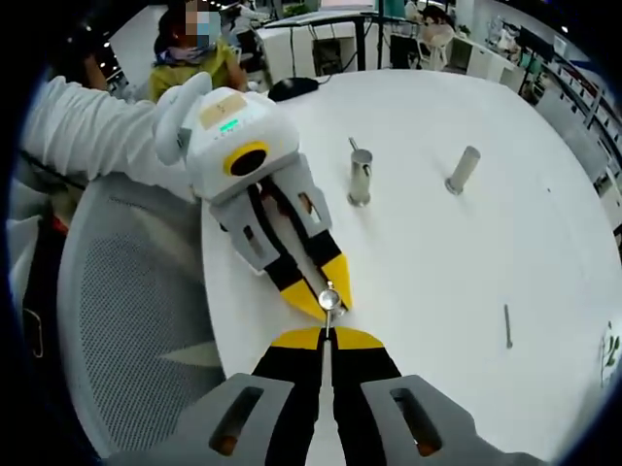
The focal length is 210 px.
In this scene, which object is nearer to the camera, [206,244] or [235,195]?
[235,195]

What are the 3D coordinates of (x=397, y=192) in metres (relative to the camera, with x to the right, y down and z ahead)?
(0.088, -0.050, 0.222)

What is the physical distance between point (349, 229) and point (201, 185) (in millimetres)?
148

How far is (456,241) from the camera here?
18.8cm

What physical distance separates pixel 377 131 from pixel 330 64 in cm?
224.8

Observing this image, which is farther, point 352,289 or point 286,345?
point 352,289

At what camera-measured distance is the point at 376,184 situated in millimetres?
229

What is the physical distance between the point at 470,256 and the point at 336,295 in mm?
163

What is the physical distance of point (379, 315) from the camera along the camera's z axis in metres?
0.17

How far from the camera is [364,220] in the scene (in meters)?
0.21

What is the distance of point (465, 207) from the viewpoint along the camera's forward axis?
204mm

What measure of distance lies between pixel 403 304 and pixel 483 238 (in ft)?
0.42

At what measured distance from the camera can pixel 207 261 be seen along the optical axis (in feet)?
0.69

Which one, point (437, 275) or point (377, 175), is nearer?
point (437, 275)

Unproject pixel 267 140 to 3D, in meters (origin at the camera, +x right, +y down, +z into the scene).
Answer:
(-0.027, -0.049, 0.094)

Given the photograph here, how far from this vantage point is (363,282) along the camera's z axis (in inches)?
7.22

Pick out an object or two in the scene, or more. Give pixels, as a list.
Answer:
- cotter (328,318)

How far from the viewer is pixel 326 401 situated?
5.43 inches
